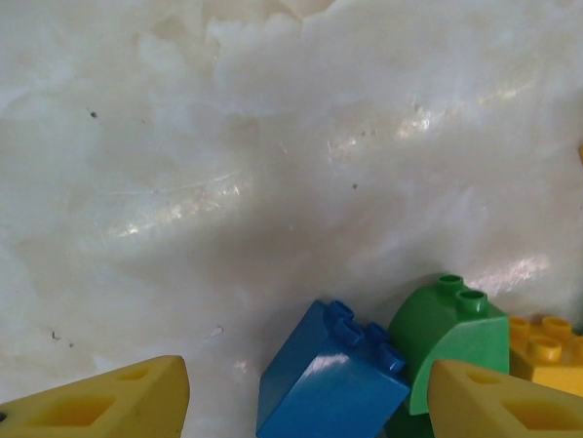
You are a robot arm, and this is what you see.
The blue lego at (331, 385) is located 1 inch from the end effector's fingertips.
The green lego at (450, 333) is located 2 inches from the end effector's fingertips.
